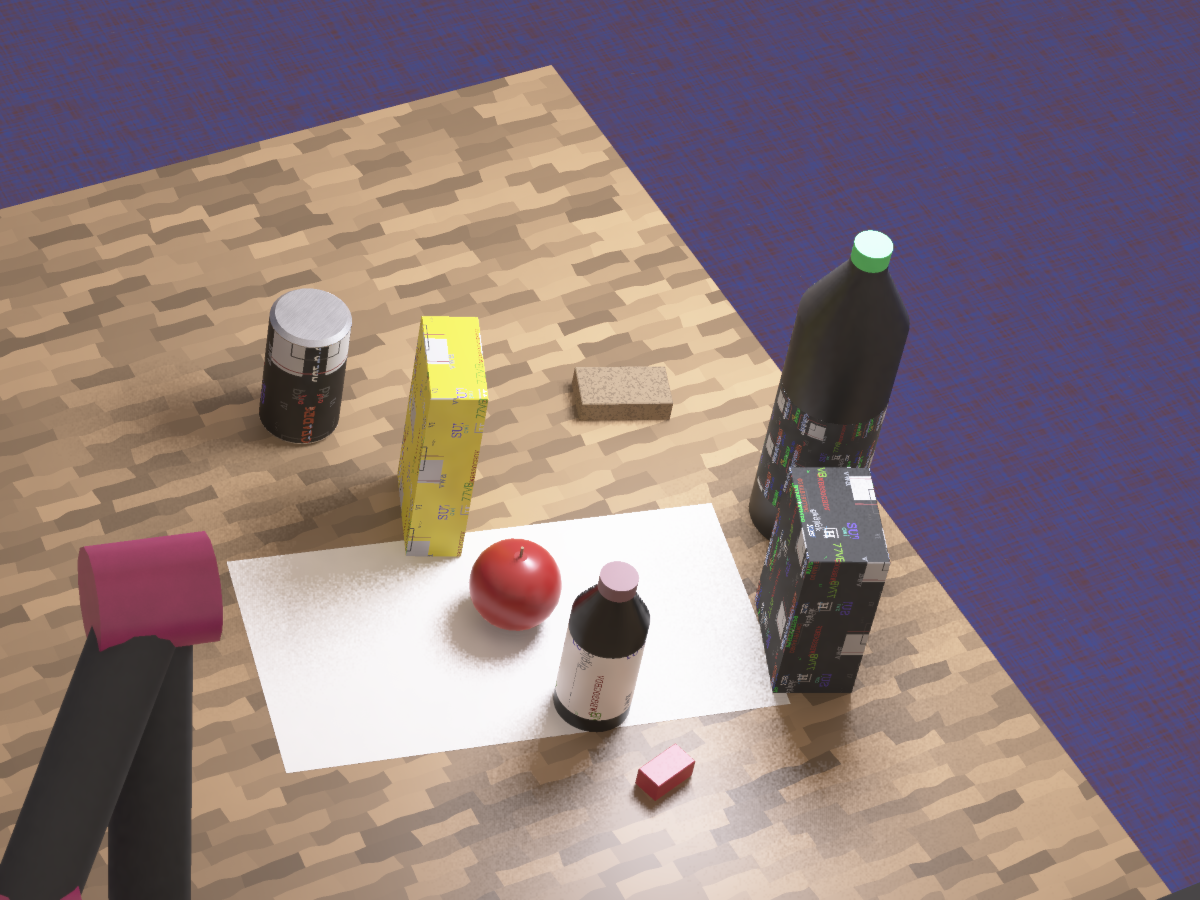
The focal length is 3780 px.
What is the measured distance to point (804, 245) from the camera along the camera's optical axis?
15.177 feet

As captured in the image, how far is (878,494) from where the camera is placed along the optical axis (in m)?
4.359

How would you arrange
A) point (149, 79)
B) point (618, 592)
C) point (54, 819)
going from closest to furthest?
point (54, 819) → point (618, 592) → point (149, 79)

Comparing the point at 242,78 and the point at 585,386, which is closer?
the point at 585,386

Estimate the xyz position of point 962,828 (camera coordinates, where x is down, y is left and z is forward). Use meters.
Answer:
(0.292, -0.280, 2.923)

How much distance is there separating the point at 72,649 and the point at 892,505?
1.616 metres

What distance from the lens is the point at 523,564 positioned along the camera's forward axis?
2.953m

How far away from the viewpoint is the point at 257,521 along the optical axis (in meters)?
3.034

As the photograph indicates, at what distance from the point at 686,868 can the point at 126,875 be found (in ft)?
1.703

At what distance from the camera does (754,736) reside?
2.956 meters

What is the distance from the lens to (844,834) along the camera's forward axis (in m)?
2.903

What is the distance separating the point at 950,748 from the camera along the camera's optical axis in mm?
2976

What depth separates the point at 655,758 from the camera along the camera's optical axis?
290.3cm

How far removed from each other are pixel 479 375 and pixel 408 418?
124 mm

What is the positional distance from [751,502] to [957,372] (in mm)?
1443

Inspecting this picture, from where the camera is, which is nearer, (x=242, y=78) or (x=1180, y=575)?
(x=1180, y=575)

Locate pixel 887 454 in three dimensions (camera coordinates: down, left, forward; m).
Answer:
(0.005, -0.335, 4.405)
